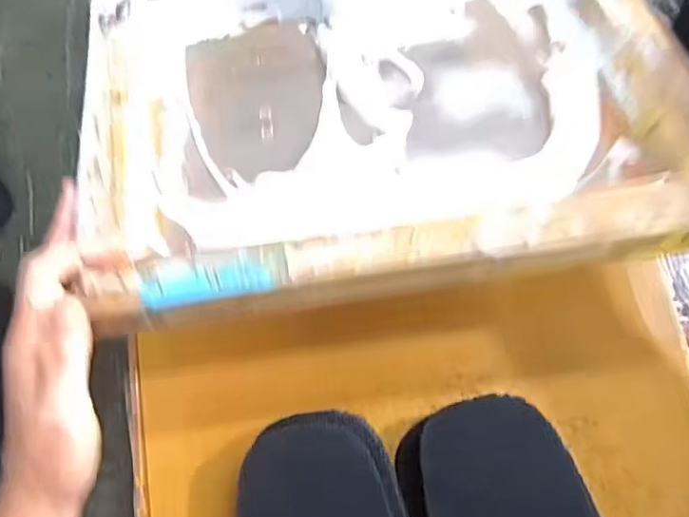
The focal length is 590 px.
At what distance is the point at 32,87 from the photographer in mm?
481

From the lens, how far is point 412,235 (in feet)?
1.002

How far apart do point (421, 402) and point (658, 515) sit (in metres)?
0.147

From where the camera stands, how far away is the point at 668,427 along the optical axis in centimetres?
38.6

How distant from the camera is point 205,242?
0.335 metres

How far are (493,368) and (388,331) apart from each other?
0.226 feet

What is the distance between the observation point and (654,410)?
38.7 centimetres

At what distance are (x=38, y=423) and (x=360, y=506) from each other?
18.0 cm

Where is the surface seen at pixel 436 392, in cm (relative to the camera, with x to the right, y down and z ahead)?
(5.6, 8.3, 38.8)

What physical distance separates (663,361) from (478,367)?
0.115 m

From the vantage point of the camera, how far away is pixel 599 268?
40.8cm

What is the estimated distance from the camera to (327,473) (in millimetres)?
350

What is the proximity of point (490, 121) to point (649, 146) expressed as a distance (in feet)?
0.292

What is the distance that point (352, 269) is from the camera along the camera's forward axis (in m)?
0.300

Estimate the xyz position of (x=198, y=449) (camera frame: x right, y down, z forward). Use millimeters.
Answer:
(-93, 118, 371)

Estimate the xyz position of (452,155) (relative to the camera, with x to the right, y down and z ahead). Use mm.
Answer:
(64, -64, 366)

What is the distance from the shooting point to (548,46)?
0.405 metres

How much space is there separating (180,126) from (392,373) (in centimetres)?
21.0
